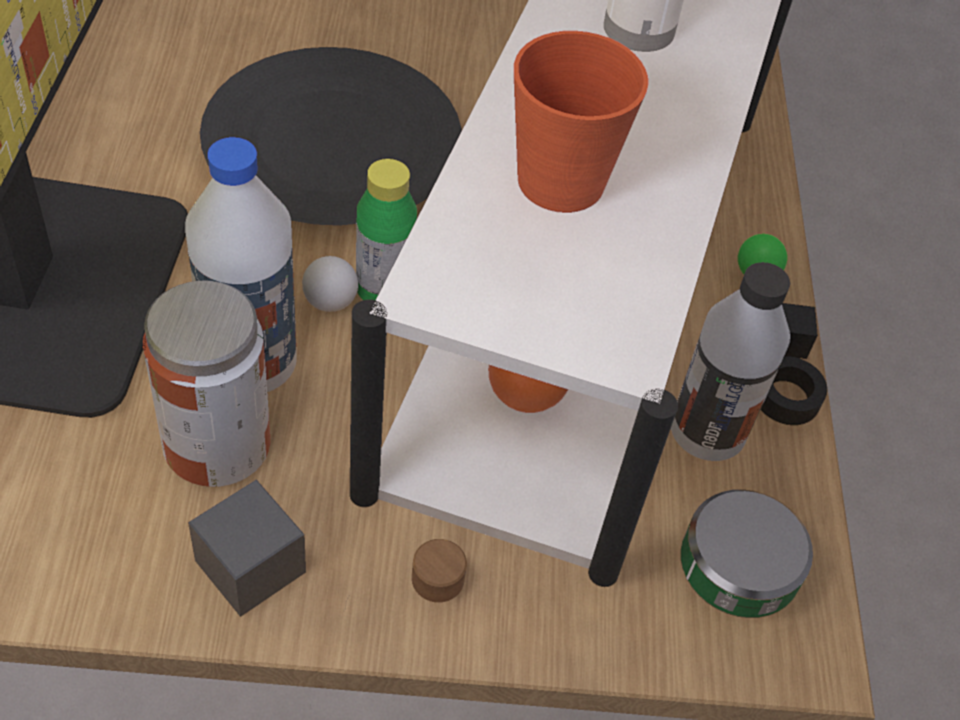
Input: What is the distance between the camera and the bottle seen at <247, 248>? Report lengths in m.
Output: approximately 0.836 m
Input: Taking the cup seen at <565, 143> as the reference, how far behind it is the spot at <413, 393> in depth? Report lengths in m.
Output: approximately 0.192 m
Input: How far back from the lens is the jar seen at <208, 382>? Report lengths in m.
Output: approximately 0.805 m
Input: How much distance separates the camera from the can seen at <746, 553>? Report lengths in m.
Output: approximately 0.865 m
Input: depth from camera for the spot at <171, 279>
Report lengths in m.
Output: approximately 1.014 m
Input: Which is the more distant of the spot at <162, 415> and the spot at <295, 155>?
Output: the spot at <295, 155>
Input: How much distance separates the camera from the spot at <702, 705>? Report lengths in m.
Output: approximately 0.839 m
Input: How far is the spot at <520, 394> from me, looking through this camera? Report lengths in m.
Output: approximately 0.912 m
